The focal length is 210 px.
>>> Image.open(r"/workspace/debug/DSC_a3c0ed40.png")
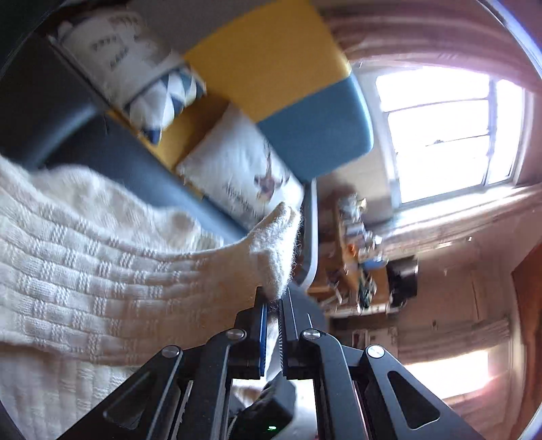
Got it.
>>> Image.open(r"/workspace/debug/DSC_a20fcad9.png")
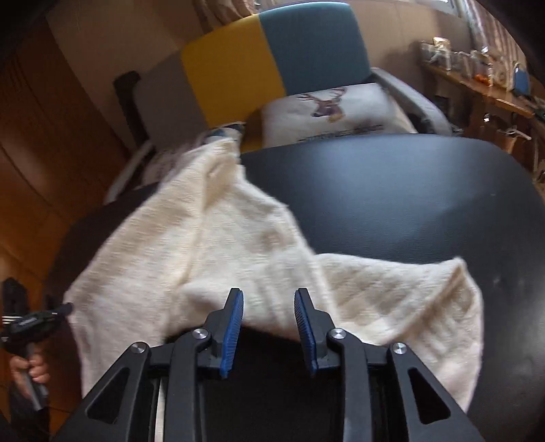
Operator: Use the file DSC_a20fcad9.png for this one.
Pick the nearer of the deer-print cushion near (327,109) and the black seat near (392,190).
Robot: black seat
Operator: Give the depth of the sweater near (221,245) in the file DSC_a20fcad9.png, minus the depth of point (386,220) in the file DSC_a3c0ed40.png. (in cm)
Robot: -126.2
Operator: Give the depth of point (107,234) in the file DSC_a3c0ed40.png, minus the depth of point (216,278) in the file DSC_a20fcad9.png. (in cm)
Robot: -5.8
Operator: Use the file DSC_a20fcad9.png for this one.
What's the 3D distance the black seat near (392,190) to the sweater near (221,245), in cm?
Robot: 23.4
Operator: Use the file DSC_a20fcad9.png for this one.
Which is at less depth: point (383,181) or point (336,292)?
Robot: point (336,292)
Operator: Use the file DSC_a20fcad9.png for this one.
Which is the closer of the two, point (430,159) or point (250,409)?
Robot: point (250,409)
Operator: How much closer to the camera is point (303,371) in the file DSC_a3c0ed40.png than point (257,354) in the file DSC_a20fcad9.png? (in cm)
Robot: 11.4
